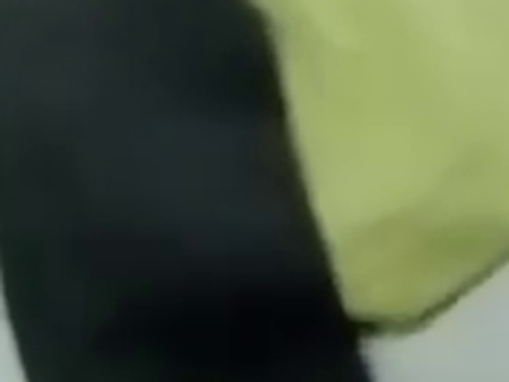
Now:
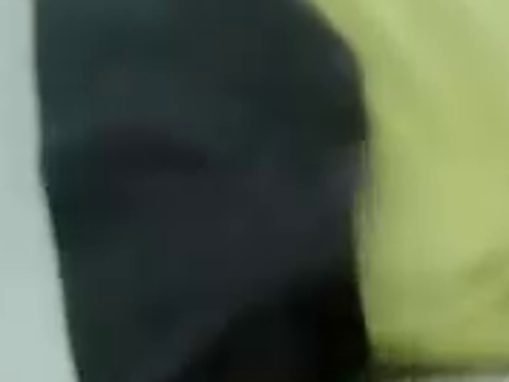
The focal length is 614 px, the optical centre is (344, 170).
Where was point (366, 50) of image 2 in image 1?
[283, 21]
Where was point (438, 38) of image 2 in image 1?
[354, 5]
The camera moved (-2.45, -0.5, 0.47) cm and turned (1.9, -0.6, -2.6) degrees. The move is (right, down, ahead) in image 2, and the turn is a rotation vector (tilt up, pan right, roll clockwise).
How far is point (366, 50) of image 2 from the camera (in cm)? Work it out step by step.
Match in image 1: (283, 21)
Lens distortion: small
Without the rotation = (283, 21) rotated by (-1.9, 0.6, 2.6) degrees = (296, 40)
Disparity in x = 296 - 366 = -70 px
Pixels from centre = 296 - 344 = -48 px
Depth = (focal length * move right - pixels from centre * move ahead) / disparity = (614 * (-2.45) - (-48) * 0.47) / (-70) = (-1504.3 - (-22.56)) / (-70) = -1481.74 / (-70) = 21.2 cm
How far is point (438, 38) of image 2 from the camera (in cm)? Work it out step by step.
Match in image 1: (354, 5)
Lens distortion: small
Without the rotation = (354, 5) rotated by (-1.9, 0.6, 2.6) degrees = (367, 27)
Disparity in x = 367 - 438 = -71 px
Pixels from centre = 367 - 344 = 23 px
Depth = (focal length * move right - pixels from centre * move ahead) / disparity = (614 * (-2.45) - 23 * 0.47) / (-71) = (-1504.3 - 10.81) / (-71) = -1515.11 / (-71) = 21.3 cm
